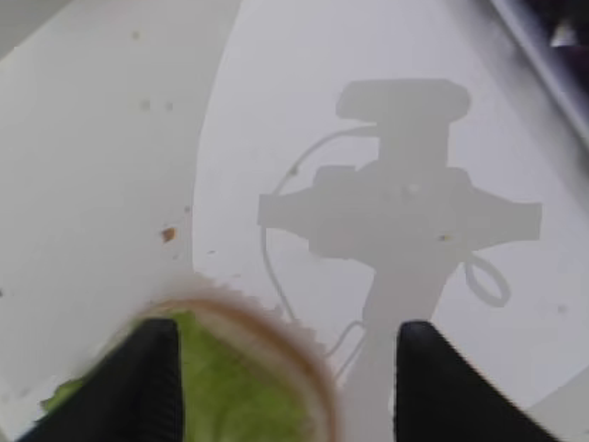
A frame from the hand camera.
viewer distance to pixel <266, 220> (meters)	0.23
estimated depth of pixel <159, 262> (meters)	0.24
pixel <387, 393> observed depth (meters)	0.09
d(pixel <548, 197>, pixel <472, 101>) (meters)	0.04
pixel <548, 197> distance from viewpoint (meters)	0.22
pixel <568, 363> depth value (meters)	0.22
